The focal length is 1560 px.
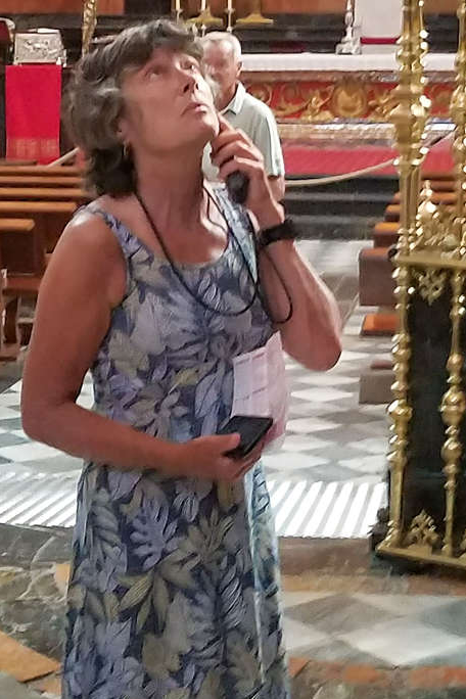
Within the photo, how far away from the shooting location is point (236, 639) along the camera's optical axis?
216 centimetres

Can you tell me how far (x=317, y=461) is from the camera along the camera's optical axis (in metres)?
5.97

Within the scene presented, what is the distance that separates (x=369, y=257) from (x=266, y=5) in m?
12.0

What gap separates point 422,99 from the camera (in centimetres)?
458

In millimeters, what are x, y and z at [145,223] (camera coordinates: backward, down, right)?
(-2114, -171, -118)

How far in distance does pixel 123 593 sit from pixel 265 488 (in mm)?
270

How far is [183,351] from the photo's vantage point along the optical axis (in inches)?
83.3

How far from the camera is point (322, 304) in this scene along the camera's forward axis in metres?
2.24

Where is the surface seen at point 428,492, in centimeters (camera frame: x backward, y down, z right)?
(-468, 43, 59)

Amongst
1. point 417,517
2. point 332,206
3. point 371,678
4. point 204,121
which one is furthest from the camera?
point 332,206

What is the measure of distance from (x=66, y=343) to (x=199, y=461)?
0.24 meters

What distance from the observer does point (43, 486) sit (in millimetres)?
5589

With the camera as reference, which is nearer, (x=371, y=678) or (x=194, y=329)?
(x=194, y=329)

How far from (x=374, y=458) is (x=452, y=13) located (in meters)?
12.3

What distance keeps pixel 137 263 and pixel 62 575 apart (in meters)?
2.61

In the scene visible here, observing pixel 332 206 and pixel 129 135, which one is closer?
pixel 129 135

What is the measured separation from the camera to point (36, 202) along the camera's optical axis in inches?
344

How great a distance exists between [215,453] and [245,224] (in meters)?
0.39

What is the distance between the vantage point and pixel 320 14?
17.9 meters

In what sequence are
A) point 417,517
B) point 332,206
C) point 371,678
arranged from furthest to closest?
point 332,206 → point 417,517 → point 371,678

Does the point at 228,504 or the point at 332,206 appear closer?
the point at 228,504

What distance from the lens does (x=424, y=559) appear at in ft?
15.0

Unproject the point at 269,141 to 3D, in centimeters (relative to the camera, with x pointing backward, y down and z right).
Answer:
(-525, -70, 12)
